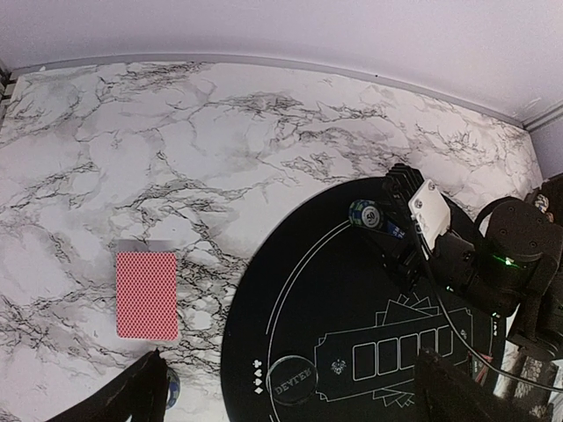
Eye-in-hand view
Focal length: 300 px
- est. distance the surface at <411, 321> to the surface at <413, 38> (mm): 420
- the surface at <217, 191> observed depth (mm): 334
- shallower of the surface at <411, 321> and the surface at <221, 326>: surface at <221, 326>
